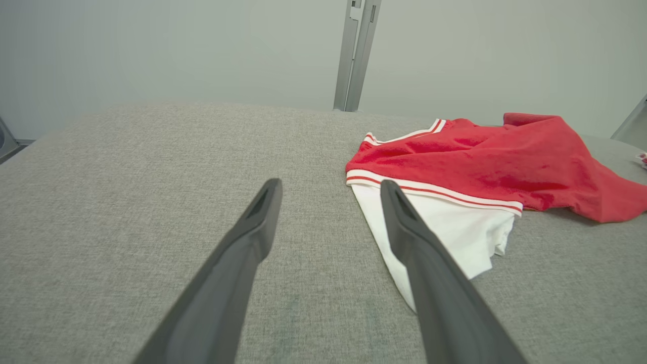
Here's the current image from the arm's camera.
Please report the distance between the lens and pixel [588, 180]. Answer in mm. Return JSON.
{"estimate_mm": 233}
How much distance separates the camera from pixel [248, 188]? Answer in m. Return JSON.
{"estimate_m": 0.219}
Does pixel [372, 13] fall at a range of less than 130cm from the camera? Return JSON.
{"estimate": true}
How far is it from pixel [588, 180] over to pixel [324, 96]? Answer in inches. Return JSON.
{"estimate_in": 22.2}
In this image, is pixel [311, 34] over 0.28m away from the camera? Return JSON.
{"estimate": true}
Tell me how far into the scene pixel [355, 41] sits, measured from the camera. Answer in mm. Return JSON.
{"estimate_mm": 604}
